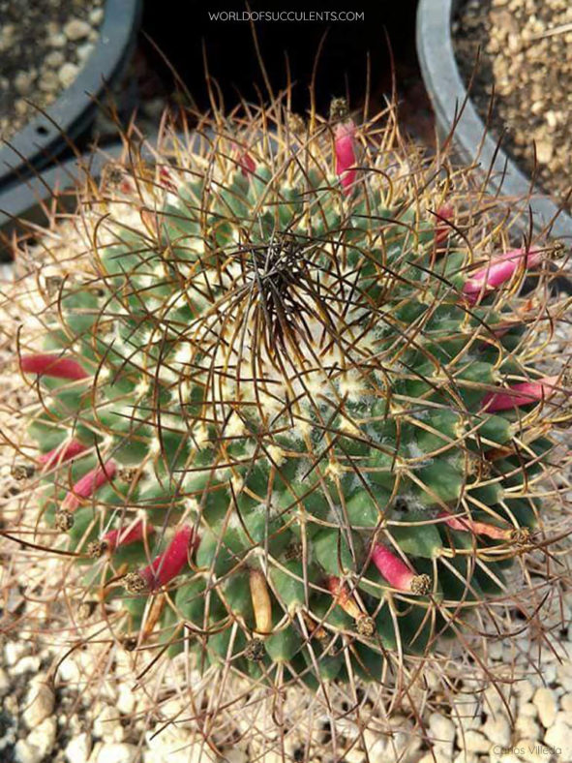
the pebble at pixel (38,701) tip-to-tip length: 0.5 in
